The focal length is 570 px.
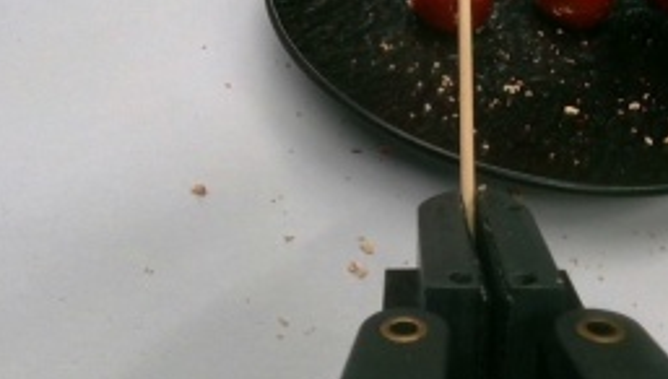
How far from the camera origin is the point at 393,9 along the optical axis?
0.726 ft

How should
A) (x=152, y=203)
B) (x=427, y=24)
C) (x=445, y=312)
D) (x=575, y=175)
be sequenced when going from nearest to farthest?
(x=445, y=312)
(x=575, y=175)
(x=152, y=203)
(x=427, y=24)

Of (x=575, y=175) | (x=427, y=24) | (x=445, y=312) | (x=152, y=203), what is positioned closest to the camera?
(x=445, y=312)

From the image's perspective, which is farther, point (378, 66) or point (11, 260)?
point (378, 66)

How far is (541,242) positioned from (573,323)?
0.060 feet

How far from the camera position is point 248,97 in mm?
203

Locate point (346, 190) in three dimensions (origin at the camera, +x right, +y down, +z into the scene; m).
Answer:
(0.005, 0.000, 0.177)

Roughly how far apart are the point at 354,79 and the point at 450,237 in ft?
0.331

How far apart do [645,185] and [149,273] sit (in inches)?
5.46

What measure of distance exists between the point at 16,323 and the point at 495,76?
16.2 centimetres

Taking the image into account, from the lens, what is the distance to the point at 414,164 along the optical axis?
183mm

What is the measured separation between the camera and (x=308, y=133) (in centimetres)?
19.2

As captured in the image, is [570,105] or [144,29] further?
[144,29]

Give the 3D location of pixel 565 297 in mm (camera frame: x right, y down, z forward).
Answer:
(31, 15, 72)

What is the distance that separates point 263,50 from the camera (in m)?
0.220

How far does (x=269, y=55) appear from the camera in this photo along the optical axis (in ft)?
0.715

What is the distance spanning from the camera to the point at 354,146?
18.9cm

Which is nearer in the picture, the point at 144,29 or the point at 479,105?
the point at 479,105

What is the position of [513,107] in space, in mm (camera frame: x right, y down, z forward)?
(61, -28, 185)

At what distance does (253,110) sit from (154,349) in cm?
8.7

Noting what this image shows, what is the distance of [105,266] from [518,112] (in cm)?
13.3

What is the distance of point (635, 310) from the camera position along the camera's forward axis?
0.488ft

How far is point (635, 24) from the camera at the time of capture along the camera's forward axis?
22.1cm
